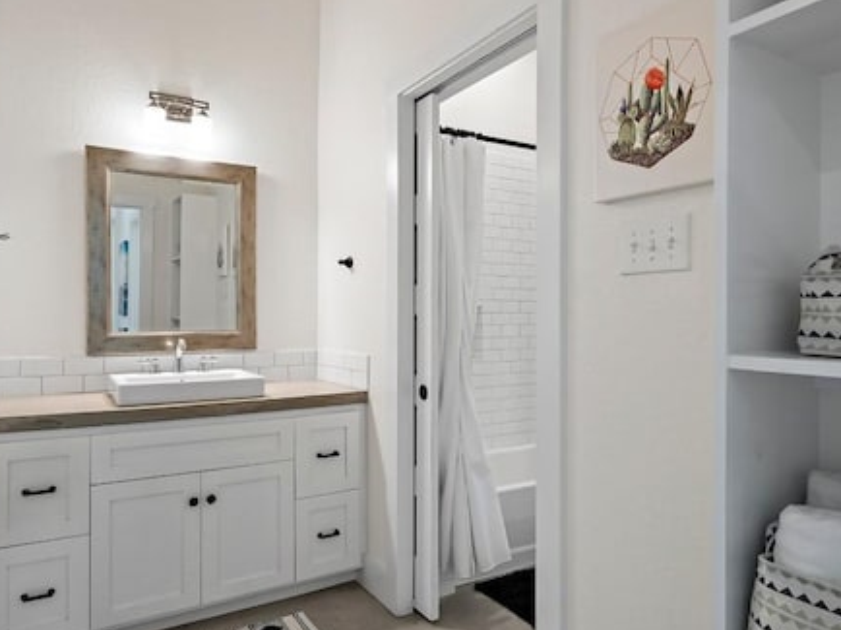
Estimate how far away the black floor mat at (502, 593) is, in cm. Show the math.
Edges: (474, 588), (535, 588)
Physical size ≈ 26.4 cm
Apparent size = 535 − 474 = 61 px
Focal length ≈ 600 px
Depth = focal length × physical size / apparent size = 600 × 26.4 / 61 = 259.7 cm
